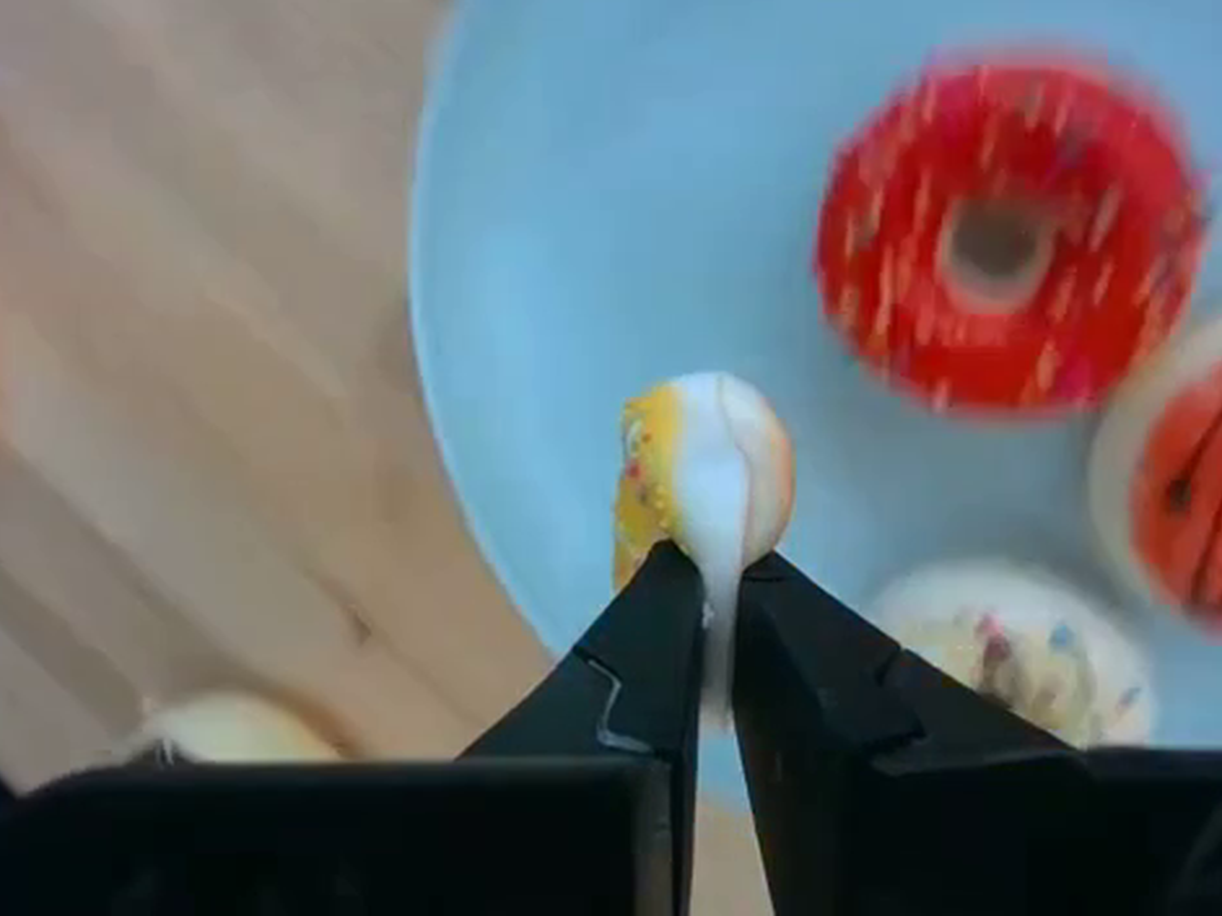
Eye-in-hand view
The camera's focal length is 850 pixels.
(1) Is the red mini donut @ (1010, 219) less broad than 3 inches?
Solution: yep
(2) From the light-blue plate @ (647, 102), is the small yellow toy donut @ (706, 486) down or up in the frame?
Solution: down
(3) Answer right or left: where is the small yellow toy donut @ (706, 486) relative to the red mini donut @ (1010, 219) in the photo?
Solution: left
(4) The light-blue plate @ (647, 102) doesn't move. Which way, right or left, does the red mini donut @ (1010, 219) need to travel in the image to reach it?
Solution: left
